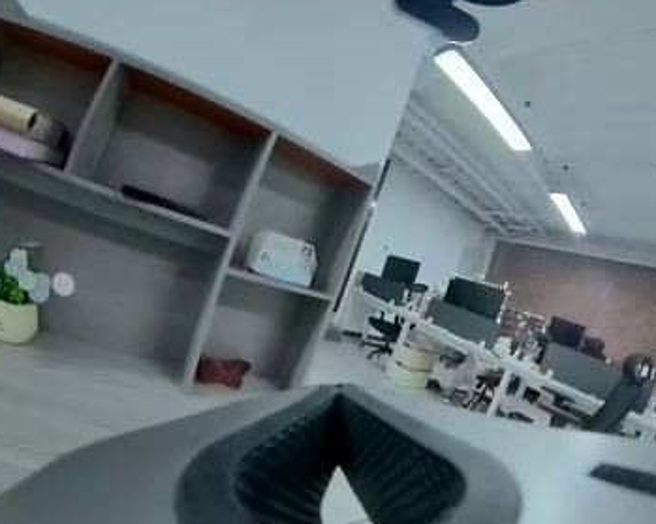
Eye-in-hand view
I wonder if pixel (209, 391) is further away from the camera than pixel (363, 320). No
Does pixel (568, 49) or pixel (547, 117) sit farther from the camera? pixel (547, 117)
what depth is pixel (482, 166) at
In metres, please. Number only. 3.30
